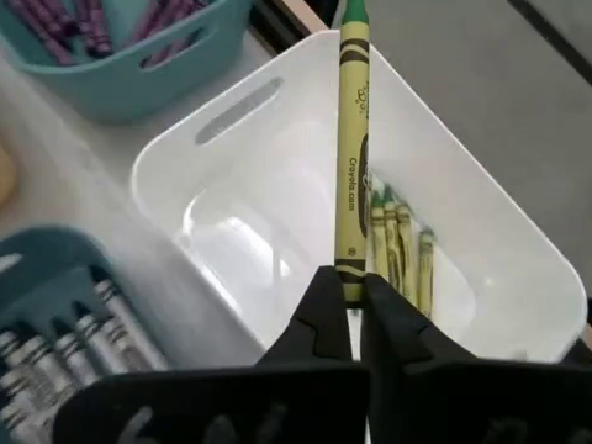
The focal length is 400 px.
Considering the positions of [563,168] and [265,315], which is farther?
[563,168]

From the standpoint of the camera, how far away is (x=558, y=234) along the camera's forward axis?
3.898 feet

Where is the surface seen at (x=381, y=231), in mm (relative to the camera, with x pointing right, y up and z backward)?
(56, -6, -258)

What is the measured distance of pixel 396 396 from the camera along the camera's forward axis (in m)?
0.066

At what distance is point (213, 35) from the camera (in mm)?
222

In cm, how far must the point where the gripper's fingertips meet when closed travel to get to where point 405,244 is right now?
15.9

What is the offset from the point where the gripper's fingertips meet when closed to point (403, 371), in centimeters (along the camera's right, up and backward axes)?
(0.2, -0.5, 4.7)

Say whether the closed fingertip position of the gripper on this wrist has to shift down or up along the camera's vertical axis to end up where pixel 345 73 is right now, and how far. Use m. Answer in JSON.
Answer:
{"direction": "up", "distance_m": 0.059}

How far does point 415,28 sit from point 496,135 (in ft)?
1.472

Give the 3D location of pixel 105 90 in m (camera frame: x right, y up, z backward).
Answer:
(-0.097, 0.067, -0.206)

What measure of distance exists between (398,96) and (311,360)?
0.174 meters

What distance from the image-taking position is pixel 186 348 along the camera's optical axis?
0.236 meters

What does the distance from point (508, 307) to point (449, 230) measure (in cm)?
5.8

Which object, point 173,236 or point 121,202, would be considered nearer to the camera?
point 173,236

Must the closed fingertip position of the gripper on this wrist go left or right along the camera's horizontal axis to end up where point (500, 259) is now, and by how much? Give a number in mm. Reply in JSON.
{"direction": "right", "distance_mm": 105}

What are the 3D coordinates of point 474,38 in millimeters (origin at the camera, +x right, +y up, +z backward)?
(612, 628, -1336)

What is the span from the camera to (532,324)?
210mm

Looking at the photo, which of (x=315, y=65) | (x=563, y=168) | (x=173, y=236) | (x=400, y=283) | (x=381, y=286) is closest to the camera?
(x=381, y=286)

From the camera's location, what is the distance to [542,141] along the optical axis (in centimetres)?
126.6

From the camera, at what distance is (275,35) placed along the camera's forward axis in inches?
11.31

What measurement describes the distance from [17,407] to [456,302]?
0.260 meters

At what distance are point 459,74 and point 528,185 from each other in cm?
42.6

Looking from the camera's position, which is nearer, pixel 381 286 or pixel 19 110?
pixel 381 286

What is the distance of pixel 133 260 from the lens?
9.62 inches

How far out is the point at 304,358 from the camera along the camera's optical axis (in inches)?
2.39

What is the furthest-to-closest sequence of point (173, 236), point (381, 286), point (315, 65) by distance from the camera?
point (315, 65) > point (173, 236) > point (381, 286)

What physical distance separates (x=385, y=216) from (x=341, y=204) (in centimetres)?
16.4
